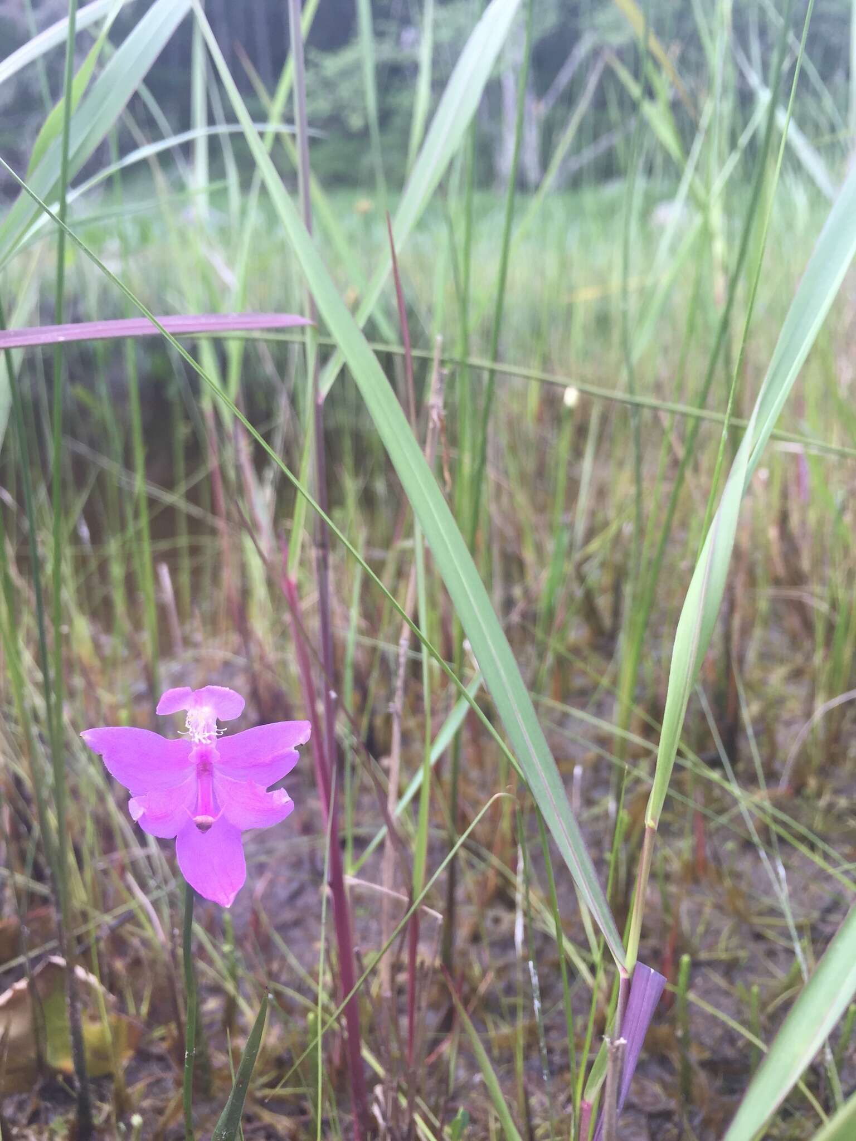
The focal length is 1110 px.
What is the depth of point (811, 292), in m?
0.187
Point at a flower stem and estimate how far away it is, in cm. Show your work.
Pixel: (191, 1011)
Edges: (188, 883), (188, 1139)
Size in pixels = 1139 - 883 = 256 px
Actual size ≈ 4.5 cm
Distance from the camera = focal length * actual size / size in pixels = 1110 * 4.5 / 256 = 19.5 cm
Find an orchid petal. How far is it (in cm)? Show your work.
Pixel: (140, 756)
Edges: (81, 736), (187, 771)
Size in pixels = sqrt((187 - 81)^2 + (771 - 736)^2) = 112 px
Actual size ≈ 1.8 cm
Distance from the camera = focal length * actual size / size in pixels = 1110 * 1.8 / 112 = 17.8 cm
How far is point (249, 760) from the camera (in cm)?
18.7
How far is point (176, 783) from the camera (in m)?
0.187
